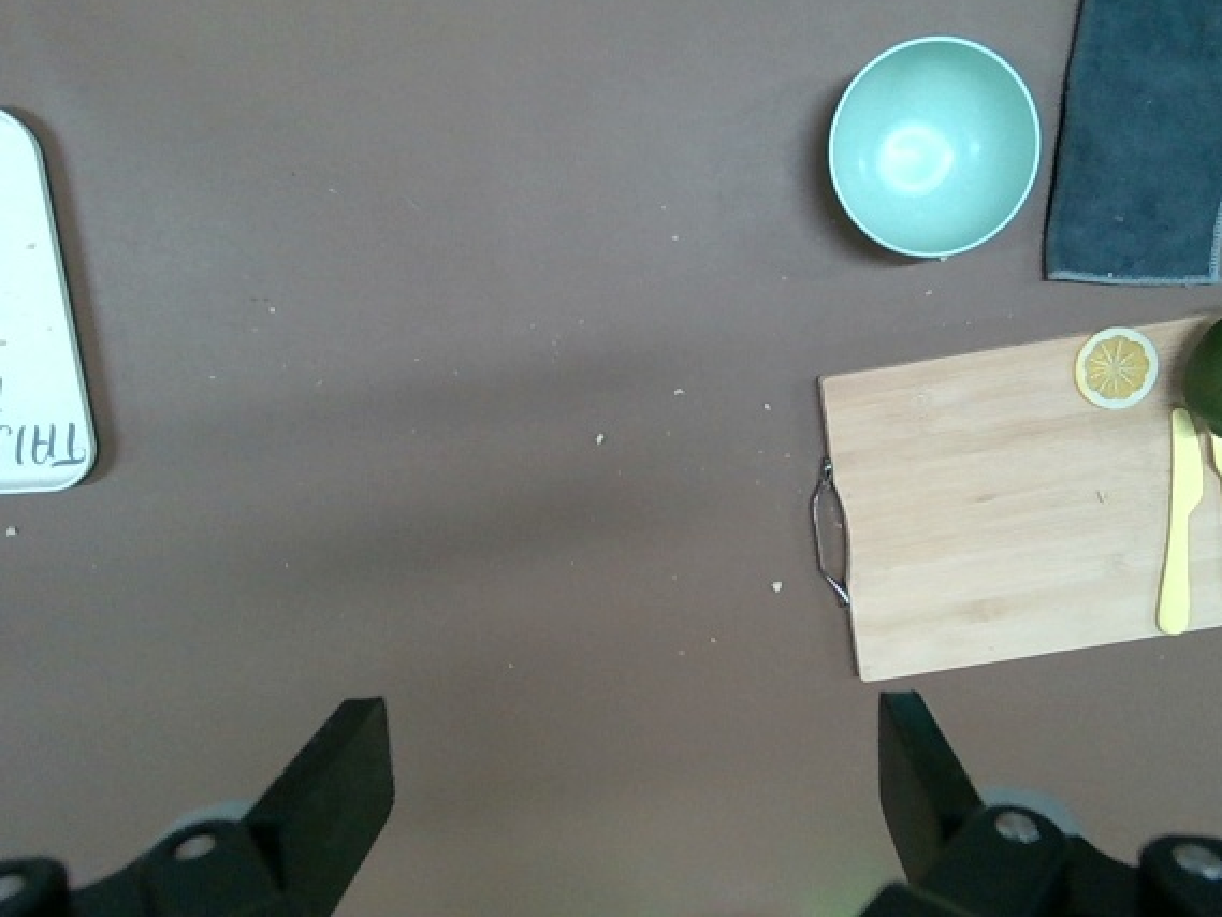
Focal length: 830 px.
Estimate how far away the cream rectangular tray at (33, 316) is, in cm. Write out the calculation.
Real size ≈ 21.9 cm
Opposite edges: (49, 183), (49, 492)
Size in pixels = 492 - 183 = 309 px
Distance = focal length · real size / size in pixels = 830 · 21.9 / 309 = 58.8 cm
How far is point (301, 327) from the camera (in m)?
0.582
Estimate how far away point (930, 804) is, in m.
0.115
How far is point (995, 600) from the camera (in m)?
0.611
